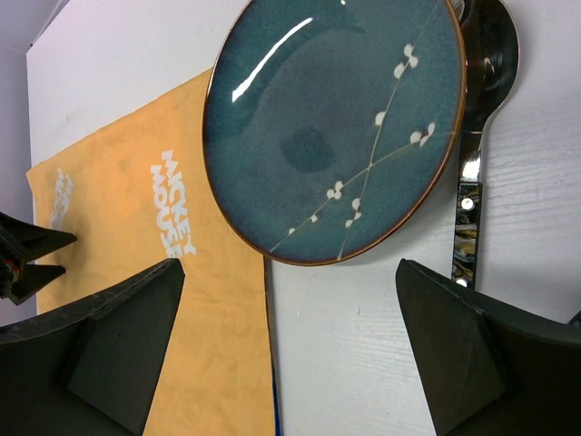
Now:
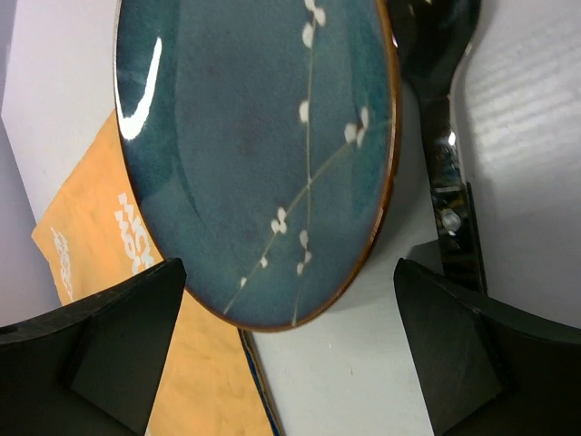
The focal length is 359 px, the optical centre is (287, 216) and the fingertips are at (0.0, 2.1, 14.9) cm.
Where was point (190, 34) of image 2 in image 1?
[297, 43]
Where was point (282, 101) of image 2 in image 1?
[363, 107]
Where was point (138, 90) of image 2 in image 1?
[235, 70]
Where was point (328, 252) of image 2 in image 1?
[377, 211]
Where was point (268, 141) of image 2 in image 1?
[342, 132]
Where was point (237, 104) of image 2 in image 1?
[323, 101]
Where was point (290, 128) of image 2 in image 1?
[364, 127]
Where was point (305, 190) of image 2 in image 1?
[365, 171]
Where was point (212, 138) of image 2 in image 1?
[291, 121]
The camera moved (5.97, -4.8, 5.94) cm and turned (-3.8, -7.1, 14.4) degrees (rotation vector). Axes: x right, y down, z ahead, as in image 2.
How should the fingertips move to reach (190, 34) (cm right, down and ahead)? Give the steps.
Same point in image 1: (297, 43)
Lens distortion: small
Corrected for the turn = (297, 43) rotated by (3.8, 7.1, -14.4) degrees = (294, 10)
Shift in x = 294 - 190 = 104 px
Pixels from centre = 294 - 287 = 7 px
Depth = (focal length × move right - pixels from centre × move ahead) / shift = (359 × 5.97 - 7 × 5.94) / 104 = (2143.23 - 41.58) / 104 = 2101.65 / 104 = 20.2 cm
Right of the camera = (x - centre x) × depth / focal length = (190 - 287) × 20.2 / 359 = -5.5 cm
Down from the camera = (y - centre y) × depth / focal length = (34 - 216) × 20.2 / 359 = -10.2 cm
Offset = (right, down, depth) - fingertips = (-5.5, -10.2, 20.2) - (0.0, 2.1, 14.9) = (-5.5, -12.3, 5.3) cm
Between the fingers? no
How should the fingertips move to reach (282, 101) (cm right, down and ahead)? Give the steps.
Same point in image 1: (363, 107)
Lens distortion: small
Corrected for the turn = (363, 107) rotated by (3.8, 7.1, -14.4) degrees = (378, 55)
Shift in x = 378 - 282 = 96 px
Pixels from centre = 378 - 287 = 91 px
Depth = (focal length × move right - pixels from centre × move ahead) / shift = (359 × 5.97 - 91 × 5.94) / 96 = (2143.23 - 540.54) / 96 = 1602.69 / 96 = 16.7 cm
Right of the camera = (x - centre x) × depth / focal length = (282 - 287) × 16.7 / 359 = -0.2 cm
Down from the camera = (y - centre y) × depth / focal length = (101 - 216) × 16.7 / 359 = -5.3 cm
Offset = (right, down, depth) - fingertips = (-0.2, -5.3, 16.7) - (0.0, 2.1, 14.9) = (-0.2, -7.4, 1.8) cm
Between the fingers? no
